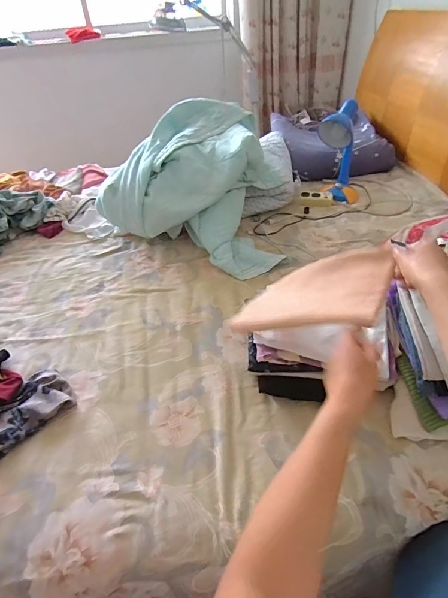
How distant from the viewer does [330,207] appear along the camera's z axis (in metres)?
1.411

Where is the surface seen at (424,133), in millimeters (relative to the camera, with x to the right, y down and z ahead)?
(792, -655, 1424)

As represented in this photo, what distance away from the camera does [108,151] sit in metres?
2.658

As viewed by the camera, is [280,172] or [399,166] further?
[399,166]

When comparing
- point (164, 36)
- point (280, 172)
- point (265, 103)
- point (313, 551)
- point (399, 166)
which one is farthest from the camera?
point (265, 103)

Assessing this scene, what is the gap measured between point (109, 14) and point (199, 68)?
2.155 ft

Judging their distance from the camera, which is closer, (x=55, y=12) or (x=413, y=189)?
(x=413, y=189)

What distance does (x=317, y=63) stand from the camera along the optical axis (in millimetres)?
2273

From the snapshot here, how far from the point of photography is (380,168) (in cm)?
155.8

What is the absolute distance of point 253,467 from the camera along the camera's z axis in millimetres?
651

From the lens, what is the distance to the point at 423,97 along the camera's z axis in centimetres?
141.7

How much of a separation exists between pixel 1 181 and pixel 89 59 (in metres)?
1.165

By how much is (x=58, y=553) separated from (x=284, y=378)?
19.16 inches

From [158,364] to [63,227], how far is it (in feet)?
2.732

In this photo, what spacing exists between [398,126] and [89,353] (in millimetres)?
1574

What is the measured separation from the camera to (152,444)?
2.281ft

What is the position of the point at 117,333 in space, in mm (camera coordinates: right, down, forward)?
(-273, 88, 919)

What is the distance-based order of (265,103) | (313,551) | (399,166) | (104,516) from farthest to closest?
(265,103), (399,166), (104,516), (313,551)

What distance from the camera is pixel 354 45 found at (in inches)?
84.67

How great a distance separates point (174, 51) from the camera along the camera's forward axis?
87.81 inches

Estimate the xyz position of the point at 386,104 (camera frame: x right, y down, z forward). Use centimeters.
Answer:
(74.5, -89.3, 165.5)

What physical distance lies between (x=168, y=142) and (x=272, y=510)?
114.0 centimetres

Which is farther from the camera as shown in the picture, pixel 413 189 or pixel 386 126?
pixel 386 126
